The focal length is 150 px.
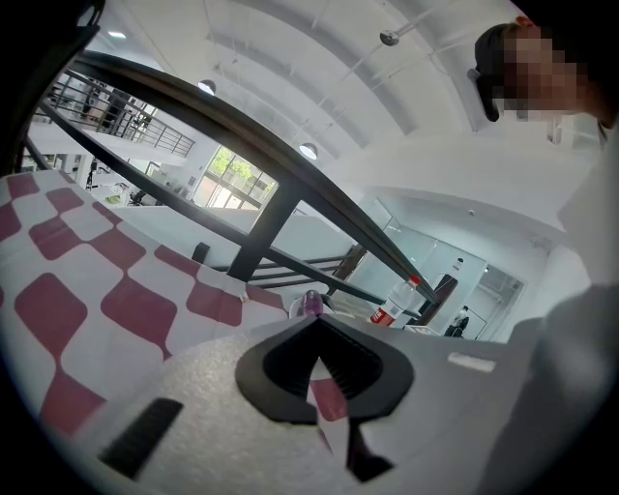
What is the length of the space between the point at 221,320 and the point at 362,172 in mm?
3940

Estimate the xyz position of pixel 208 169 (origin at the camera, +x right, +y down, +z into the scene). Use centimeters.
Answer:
(-343.4, -256.8, 387.8)

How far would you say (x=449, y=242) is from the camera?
294.8 cm

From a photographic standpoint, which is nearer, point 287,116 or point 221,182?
point 287,116

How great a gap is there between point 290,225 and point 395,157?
269.3 centimetres

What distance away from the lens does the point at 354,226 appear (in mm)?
430

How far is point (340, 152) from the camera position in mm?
4307

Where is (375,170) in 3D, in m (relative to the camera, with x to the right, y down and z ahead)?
(1.417, -1.748, 2.950)

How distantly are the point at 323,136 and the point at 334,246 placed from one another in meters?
3.781

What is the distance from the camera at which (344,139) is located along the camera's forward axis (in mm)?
3681

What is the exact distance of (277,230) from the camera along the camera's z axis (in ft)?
1.215

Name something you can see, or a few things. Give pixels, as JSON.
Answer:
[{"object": "eggplant", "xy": [309, 302]}]

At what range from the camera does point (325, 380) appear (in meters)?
0.189

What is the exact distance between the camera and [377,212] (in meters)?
3.890

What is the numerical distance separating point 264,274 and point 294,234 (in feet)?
2.268

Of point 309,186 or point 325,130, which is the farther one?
point 325,130

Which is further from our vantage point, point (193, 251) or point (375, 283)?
point (375, 283)

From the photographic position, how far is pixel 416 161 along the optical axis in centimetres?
211.9
